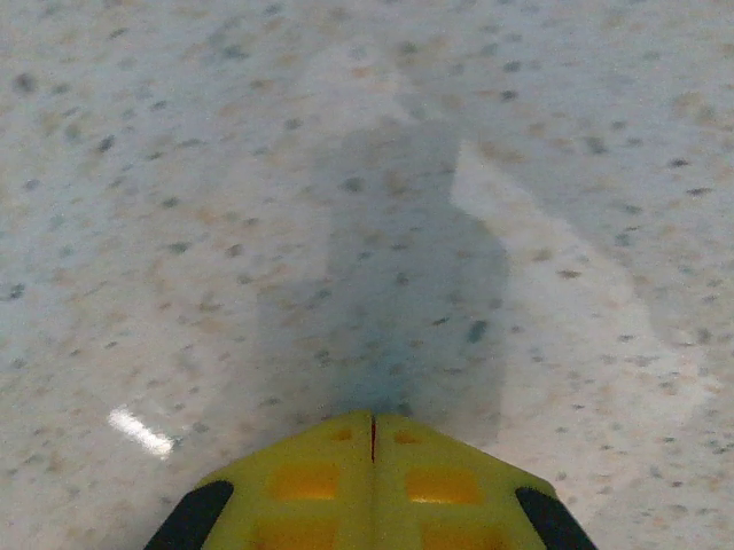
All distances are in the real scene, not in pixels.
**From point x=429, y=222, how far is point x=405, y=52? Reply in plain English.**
In the real scene, point x=429, y=222 and point x=405, y=52 are separated by 3.1 cm, point to point.

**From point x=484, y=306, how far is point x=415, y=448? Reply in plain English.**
In the real scene, point x=484, y=306 and point x=415, y=448 are separated by 3.1 cm, point to point.

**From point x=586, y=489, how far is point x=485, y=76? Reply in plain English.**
In the real scene, point x=586, y=489 and point x=485, y=76 are separated by 8.9 cm, point to point.

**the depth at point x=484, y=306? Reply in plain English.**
As far as I can tell, point x=484, y=306 is 8.9 cm from the camera.

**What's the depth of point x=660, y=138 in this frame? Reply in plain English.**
The camera sees point x=660, y=138 at a depth of 8.2 cm.

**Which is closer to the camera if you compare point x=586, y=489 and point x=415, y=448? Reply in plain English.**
Looking at point x=586, y=489 and point x=415, y=448, what sits nearer the lens is point x=415, y=448.

